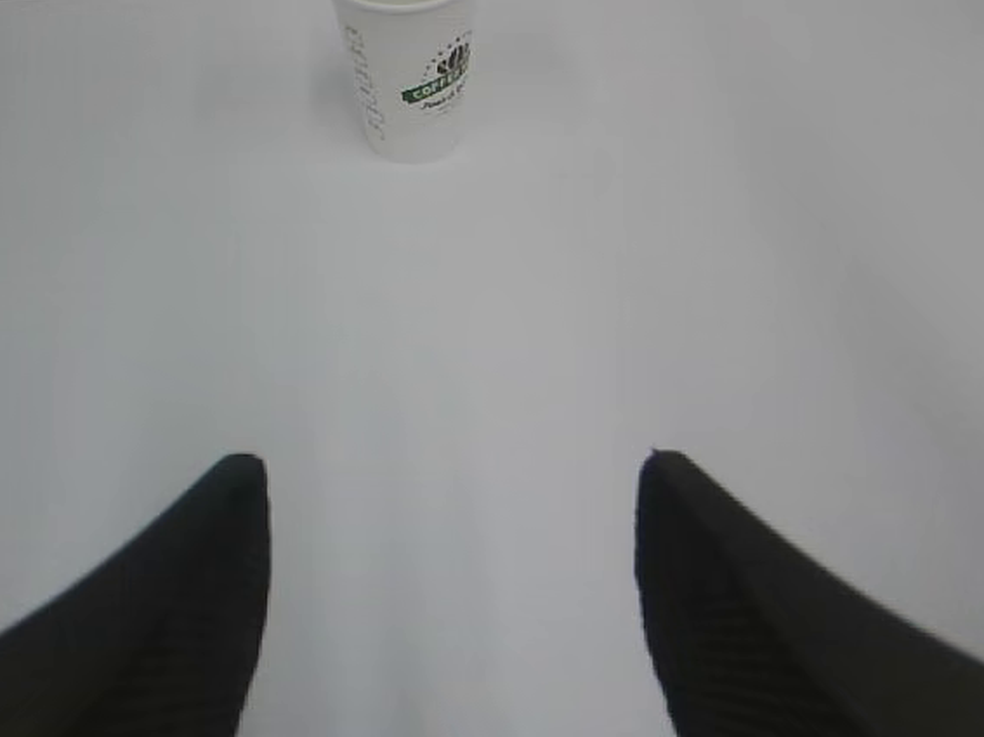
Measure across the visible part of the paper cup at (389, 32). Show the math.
Physical size ≈ 7.0 cm
Edge pixels: (340, 26), (471, 44)
Size in the image = √((471 - 340)² + (44 - 26)²) = 132 px
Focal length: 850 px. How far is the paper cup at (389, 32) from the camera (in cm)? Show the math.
Depth = focal length × physical size / size in the image = 850 × 7.0 / 132 = 45.1 cm
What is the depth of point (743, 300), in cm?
44.5
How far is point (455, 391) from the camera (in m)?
0.415
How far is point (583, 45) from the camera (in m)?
0.586
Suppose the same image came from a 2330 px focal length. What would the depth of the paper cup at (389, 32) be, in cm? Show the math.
Depth = focal length × physical size / size in the image = 2330 × 7.0 / 132 = 123.6 cm
